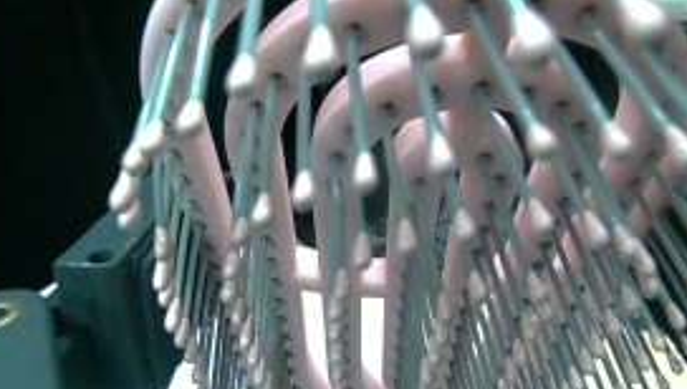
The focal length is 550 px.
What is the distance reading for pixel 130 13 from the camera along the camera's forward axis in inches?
49.08

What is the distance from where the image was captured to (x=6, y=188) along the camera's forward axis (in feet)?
3.657

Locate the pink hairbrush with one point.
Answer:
(450, 127)

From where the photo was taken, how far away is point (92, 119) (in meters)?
1.239

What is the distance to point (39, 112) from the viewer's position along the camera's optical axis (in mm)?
1141

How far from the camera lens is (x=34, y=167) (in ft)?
3.779

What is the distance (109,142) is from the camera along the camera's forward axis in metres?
1.288

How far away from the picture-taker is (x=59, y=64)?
115.7 cm

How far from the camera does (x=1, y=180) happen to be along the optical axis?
110.3cm

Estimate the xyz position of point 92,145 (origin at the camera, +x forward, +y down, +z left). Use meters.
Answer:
(1.251, -0.110, 0.556)
